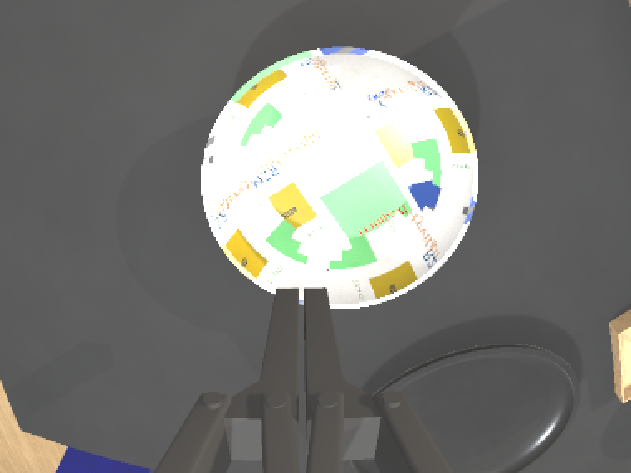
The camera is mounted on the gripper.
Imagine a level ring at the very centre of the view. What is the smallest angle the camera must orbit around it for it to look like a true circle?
26°
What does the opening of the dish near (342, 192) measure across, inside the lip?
4.4 inches
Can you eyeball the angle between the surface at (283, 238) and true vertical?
40°
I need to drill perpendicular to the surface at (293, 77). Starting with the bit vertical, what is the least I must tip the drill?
58°
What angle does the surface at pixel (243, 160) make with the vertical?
39°
